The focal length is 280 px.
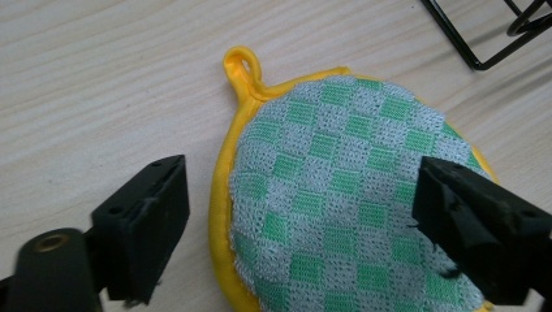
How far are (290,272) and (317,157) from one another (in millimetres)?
42

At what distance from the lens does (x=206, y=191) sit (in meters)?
0.130

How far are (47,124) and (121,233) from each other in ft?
0.363

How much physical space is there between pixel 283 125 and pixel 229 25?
3.11 inches

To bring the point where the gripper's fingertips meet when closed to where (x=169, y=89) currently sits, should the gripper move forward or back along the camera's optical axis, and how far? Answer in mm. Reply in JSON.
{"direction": "forward", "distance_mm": 28}

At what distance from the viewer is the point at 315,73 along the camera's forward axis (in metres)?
0.143

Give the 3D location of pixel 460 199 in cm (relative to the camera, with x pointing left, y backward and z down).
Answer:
(-4.8, -7.2, 1.1)

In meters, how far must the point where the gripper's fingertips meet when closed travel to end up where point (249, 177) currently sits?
0.022

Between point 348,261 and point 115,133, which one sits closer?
point 348,261

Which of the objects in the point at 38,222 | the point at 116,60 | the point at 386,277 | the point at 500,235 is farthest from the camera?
the point at 116,60

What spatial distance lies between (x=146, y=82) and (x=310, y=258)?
11.5cm

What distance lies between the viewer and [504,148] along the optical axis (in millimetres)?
146

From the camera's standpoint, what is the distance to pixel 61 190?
126mm

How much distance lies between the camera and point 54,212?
0.123 metres

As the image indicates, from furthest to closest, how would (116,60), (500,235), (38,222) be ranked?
(116,60) > (38,222) > (500,235)

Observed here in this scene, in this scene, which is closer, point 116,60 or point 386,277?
point 386,277

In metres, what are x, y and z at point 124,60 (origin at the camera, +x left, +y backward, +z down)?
(0.078, -0.144, -0.049)

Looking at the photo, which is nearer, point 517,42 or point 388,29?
point 517,42

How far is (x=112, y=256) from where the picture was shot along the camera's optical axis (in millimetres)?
61

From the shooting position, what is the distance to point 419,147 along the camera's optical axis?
0.109 m

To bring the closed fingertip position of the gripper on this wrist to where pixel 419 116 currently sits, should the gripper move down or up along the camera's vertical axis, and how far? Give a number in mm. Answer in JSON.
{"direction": "up", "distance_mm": 23}

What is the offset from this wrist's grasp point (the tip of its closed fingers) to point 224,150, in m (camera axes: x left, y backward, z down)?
(0.032, -0.007, -0.010)

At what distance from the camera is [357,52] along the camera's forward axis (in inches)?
6.09

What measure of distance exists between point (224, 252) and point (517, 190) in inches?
5.72

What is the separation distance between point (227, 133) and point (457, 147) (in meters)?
0.099

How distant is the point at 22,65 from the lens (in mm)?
140

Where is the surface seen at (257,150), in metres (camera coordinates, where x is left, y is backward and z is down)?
(0.007, -0.106, -0.002)
